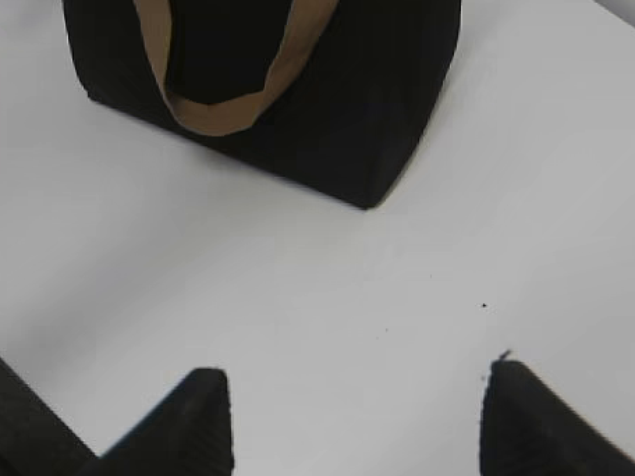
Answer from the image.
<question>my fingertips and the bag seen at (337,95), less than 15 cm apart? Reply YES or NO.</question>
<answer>NO</answer>
